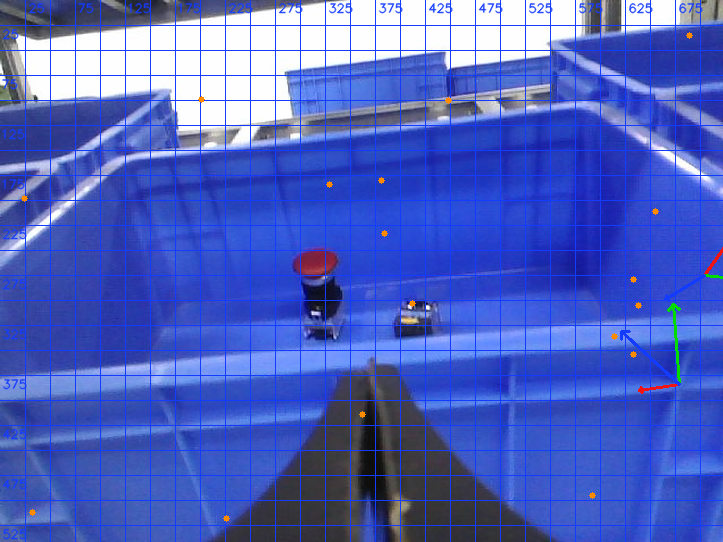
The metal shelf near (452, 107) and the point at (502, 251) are 61 cm apart.
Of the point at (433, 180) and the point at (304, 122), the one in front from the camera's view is the point at (433, 180).
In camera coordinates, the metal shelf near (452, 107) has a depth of 106 cm.
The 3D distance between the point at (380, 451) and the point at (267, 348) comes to 40 cm.
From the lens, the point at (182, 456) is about 23 cm away.
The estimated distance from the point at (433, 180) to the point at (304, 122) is 64 cm.
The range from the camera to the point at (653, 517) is 25 cm.
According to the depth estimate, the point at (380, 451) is 9 cm from the camera.
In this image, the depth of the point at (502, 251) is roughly 52 cm.
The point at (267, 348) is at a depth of 47 cm.
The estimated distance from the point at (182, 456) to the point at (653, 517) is 21 cm.
